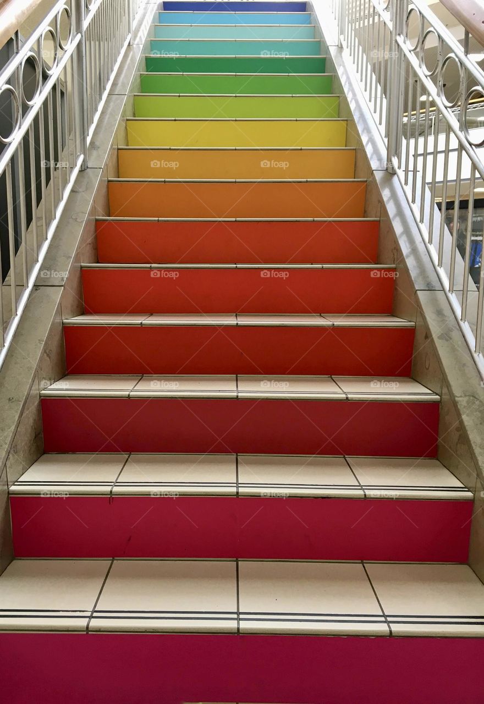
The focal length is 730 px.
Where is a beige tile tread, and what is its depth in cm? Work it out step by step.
Location: (242, 478)
Endpoints: (24, 474), (471, 492)
Span in the image = √((471 − 24)² + (492 − 474)²) = 447 px
Real span ≈ 131.9 cm
Distance = focal length × real span / span in the image = 730 × 131.9 / 447 = 215.4 cm
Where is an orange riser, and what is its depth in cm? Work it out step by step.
Location: (237, 241)
Endpoints: (98, 241), (377, 241)
Span in the image = 377 − 98 = 279 px
Real span ≈ 105.9 cm
Distance = focal length × real span / span in the image = 730 × 105.9 / 279 = 277.1 cm
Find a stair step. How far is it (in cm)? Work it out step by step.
Location: (238, 507)
Endpoints: (13, 507), (471, 510)
Span in the image = √((471 − 13)² + (510 − 507)²) = 458 px
Real span ≈ 131.4 cm
Distance = focal length × real span / span in the image = 730 × 131.4 / 458 = 209.4 cm
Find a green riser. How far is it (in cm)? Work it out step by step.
Location: (234, 106)
Endpoints: (134, 106), (337, 106)
Span in the image = 337 − 134 = 203 px
Real span ≈ 98.6 cm
Distance = focal length × real span / span in the image = 730 × 98.6 / 203 = 354.6 cm
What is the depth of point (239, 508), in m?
2.087
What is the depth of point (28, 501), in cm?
208.0
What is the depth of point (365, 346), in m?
2.465
